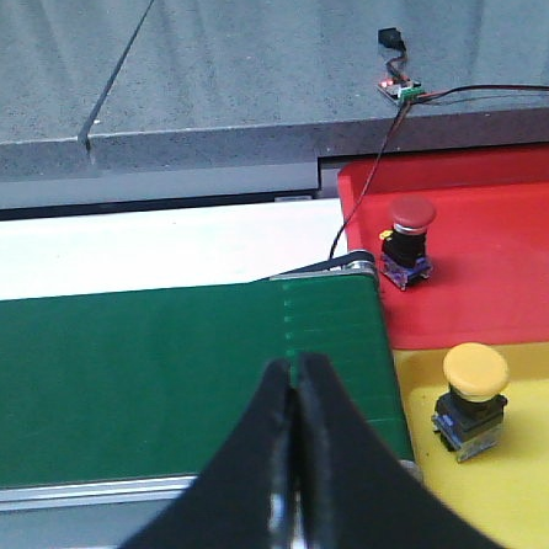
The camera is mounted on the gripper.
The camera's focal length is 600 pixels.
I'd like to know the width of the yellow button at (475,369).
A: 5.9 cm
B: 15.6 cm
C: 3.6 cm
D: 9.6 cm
C
